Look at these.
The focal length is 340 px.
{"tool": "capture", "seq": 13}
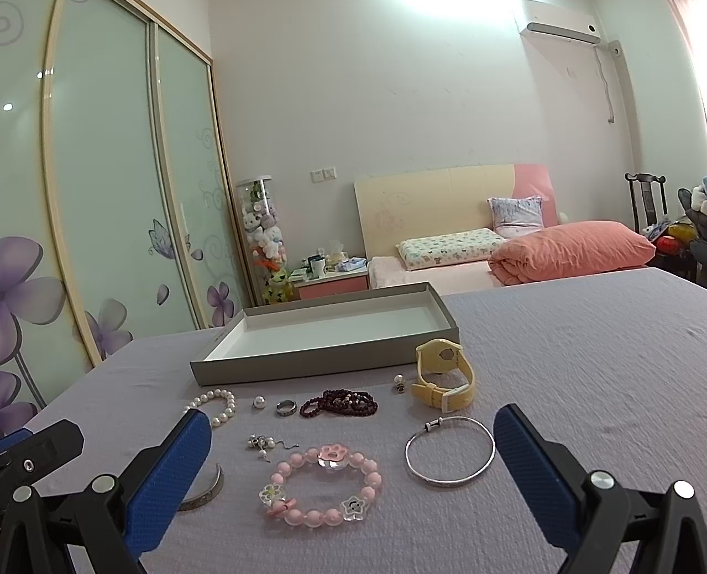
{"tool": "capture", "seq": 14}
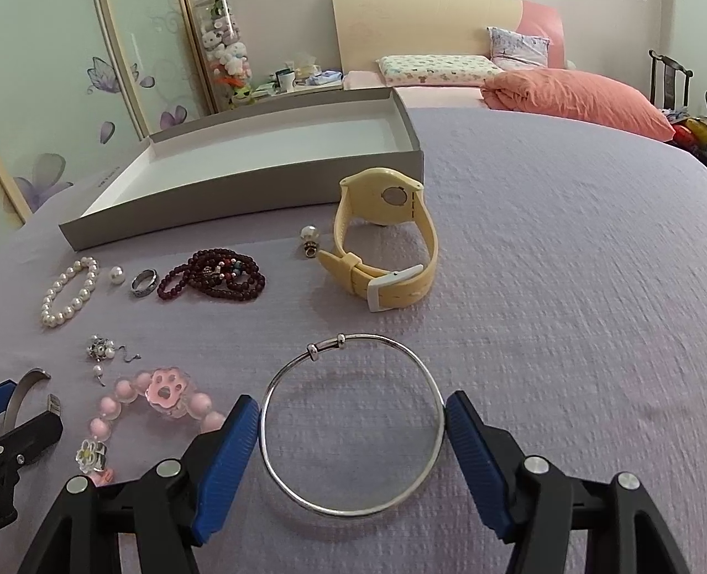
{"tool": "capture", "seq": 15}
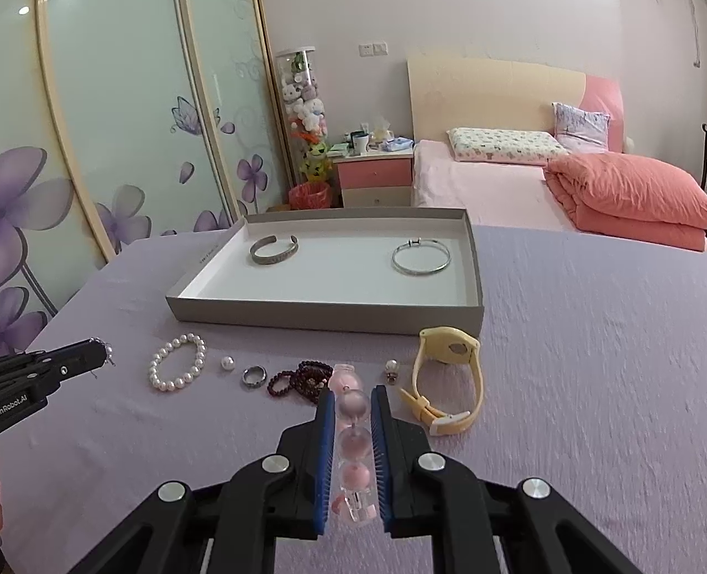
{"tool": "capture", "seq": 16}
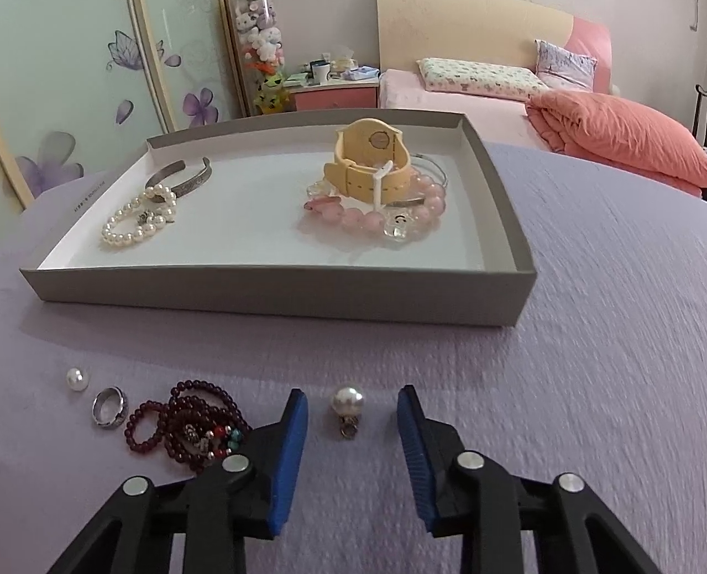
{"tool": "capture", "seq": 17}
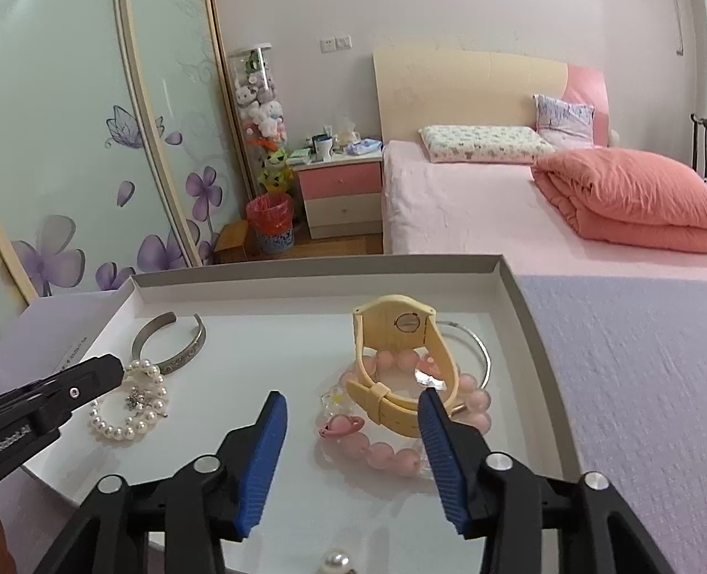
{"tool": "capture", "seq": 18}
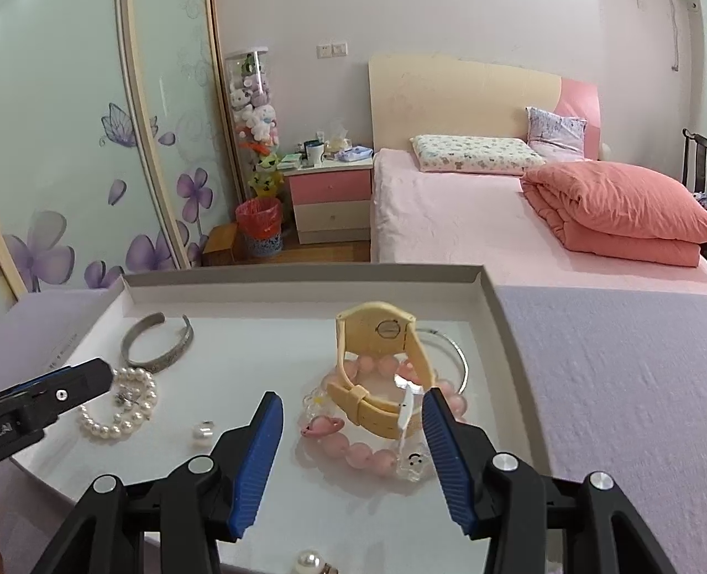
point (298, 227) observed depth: 1.91 meters
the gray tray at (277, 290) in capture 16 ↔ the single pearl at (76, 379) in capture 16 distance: 0.12 meters
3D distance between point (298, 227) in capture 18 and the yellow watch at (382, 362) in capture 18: 1.79 meters
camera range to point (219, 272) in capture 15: 0.43 meters
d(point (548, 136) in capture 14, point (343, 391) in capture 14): 0.35 meters
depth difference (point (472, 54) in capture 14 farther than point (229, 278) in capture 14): 1.50 meters
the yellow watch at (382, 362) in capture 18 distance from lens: 0.20 meters
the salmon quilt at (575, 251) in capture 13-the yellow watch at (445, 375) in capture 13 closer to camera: the yellow watch
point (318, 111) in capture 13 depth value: 2.22 meters
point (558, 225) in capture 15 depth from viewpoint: 1.06 meters
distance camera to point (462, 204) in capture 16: 0.21 meters
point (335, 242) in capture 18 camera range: 1.94 meters
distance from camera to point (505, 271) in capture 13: 1.54 meters
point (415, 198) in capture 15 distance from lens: 1.46 meters
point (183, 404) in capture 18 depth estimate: 0.19 meters
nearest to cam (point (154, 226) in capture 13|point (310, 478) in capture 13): point (310, 478) in capture 13
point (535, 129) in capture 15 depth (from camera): 1.80 meters
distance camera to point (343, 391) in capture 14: 0.14 meters
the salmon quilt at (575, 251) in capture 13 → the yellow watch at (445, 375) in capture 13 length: 1.16 meters
